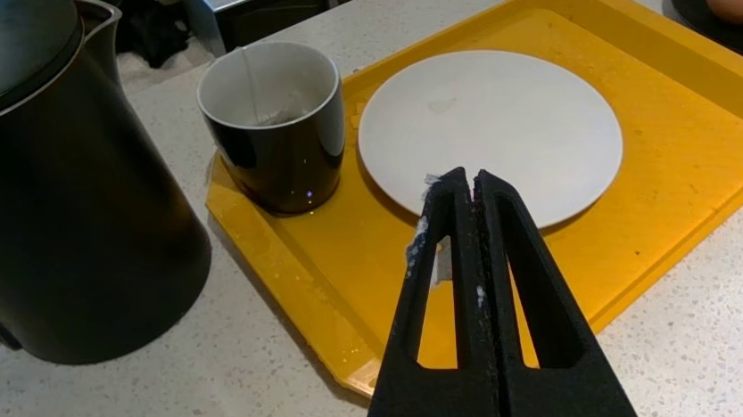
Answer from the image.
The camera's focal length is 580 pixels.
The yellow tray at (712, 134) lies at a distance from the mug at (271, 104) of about 360 millimetres.
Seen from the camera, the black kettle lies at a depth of 251 millimetres.
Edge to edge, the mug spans 85 millimetres.
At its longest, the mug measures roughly 120 millimetres.
